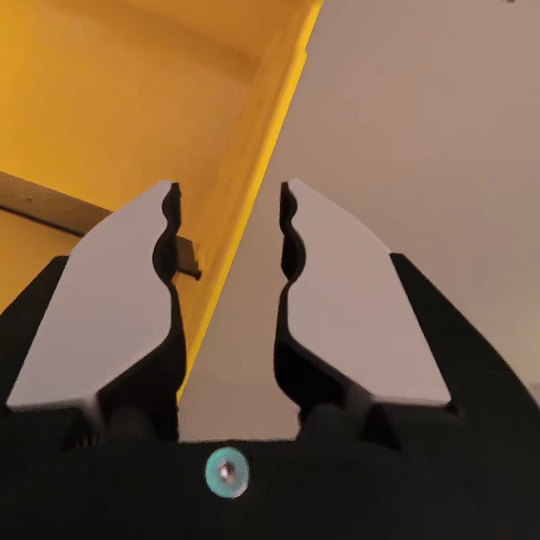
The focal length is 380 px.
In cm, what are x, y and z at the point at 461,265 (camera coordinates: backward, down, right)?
(-29.4, -0.7, 13.6)

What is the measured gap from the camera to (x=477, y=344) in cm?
7.9

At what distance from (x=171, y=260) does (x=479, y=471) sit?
77 mm

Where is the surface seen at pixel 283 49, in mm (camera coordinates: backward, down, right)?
(-170, -107, 6)

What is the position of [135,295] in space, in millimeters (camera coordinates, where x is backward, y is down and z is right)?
(-82, 5, -29)

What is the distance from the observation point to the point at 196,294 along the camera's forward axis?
0.602 feet

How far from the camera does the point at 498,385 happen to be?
0.240 feet

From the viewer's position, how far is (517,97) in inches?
10.57

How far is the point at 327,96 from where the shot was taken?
24.8cm

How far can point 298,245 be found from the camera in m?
0.099

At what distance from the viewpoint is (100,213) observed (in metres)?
0.228

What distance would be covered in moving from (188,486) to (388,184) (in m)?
0.252

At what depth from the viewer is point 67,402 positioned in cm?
6.4

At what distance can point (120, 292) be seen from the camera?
8.2 centimetres
